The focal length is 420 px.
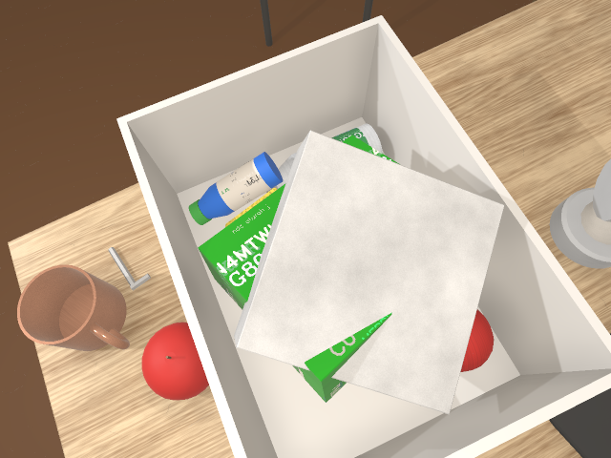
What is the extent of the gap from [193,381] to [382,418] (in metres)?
0.211

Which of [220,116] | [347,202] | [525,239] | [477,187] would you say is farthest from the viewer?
[220,116]

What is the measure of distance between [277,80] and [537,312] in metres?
0.349

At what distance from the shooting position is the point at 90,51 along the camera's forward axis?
1.755 meters

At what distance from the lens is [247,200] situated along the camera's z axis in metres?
0.509

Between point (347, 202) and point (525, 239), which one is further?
point (525, 239)

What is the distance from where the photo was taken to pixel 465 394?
48.1 centimetres

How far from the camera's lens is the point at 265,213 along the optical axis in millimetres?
399

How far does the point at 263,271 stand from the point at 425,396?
15.7 centimetres

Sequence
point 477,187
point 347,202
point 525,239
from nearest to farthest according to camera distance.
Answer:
1. point 347,202
2. point 525,239
3. point 477,187

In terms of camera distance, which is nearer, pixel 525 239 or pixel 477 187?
pixel 525 239

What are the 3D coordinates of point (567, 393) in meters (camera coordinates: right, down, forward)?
(0.197, 0.124, 0.329)

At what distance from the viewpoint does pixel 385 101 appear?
521 millimetres

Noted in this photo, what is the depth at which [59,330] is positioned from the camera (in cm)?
50.9

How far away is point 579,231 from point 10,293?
1594 millimetres

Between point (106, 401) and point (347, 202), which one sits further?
point (106, 401)

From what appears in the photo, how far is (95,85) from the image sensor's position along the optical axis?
5.546 feet

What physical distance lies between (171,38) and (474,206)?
1.765 metres

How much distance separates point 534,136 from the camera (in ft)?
1.965

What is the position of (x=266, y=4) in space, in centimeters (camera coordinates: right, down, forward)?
(-14.3, -82.5, 155.5)

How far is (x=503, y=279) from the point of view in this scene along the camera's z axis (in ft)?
1.429

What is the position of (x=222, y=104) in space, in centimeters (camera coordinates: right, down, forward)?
(-9.0, -13.6, 46.0)

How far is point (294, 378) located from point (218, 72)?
4.887 feet
